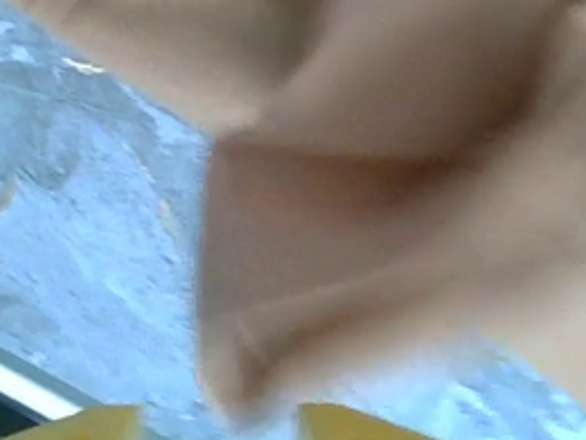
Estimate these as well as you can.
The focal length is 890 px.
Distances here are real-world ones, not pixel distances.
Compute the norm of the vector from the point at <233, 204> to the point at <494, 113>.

5.0 centimeters

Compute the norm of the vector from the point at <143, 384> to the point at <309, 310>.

6.4 centimeters

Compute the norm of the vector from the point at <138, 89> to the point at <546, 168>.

7.3 centimeters

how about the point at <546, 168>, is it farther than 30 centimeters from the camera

No

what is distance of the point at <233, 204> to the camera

16.8 centimeters

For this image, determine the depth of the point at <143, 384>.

21.2 centimeters

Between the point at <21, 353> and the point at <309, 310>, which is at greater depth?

The point at <21, 353>

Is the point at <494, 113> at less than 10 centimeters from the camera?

No

